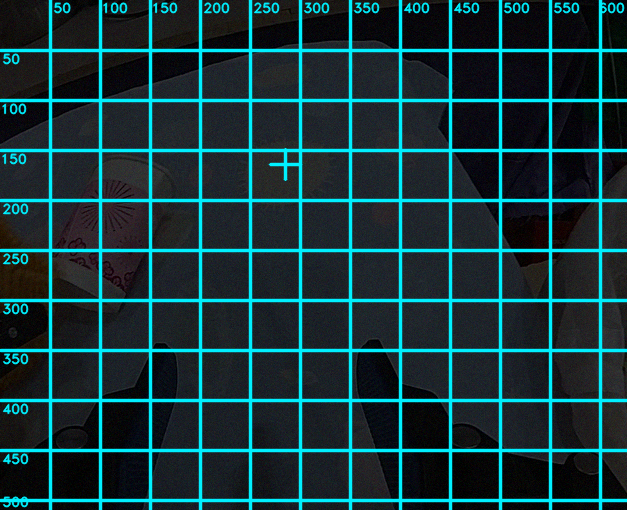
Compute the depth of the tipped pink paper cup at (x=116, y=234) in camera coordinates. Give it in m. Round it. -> 0.22 metres.
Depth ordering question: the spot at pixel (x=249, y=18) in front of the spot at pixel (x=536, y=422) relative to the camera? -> Nope.
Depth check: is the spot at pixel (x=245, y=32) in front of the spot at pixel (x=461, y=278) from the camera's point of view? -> Nope.
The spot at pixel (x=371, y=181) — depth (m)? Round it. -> 0.28 metres.
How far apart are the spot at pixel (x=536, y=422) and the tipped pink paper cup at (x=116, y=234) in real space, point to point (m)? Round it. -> 0.23 metres.
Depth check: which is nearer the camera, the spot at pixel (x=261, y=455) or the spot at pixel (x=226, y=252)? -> The spot at pixel (x=261, y=455).
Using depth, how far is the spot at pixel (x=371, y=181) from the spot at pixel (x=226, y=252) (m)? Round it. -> 0.10 metres.
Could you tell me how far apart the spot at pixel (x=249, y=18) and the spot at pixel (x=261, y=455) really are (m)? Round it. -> 0.43 metres.
